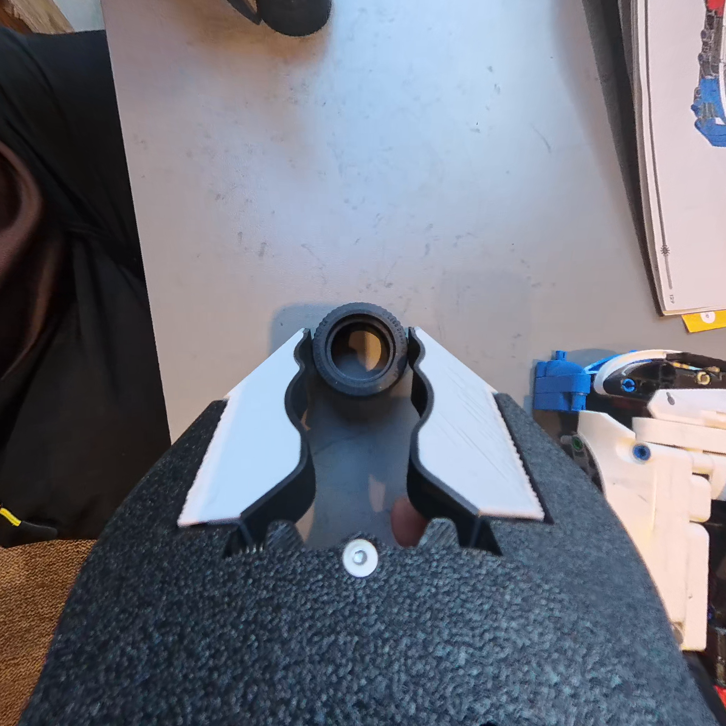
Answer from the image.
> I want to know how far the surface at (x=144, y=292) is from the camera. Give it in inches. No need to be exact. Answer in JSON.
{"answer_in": 11}
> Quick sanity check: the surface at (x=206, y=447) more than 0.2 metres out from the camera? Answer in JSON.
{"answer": false}
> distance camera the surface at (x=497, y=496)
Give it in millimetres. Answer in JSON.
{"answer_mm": 66}
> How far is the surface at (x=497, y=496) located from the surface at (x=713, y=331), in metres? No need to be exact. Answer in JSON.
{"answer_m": 0.20}
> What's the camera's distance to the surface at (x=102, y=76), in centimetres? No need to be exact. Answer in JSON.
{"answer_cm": 28}
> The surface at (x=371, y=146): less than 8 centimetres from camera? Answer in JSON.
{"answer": false}
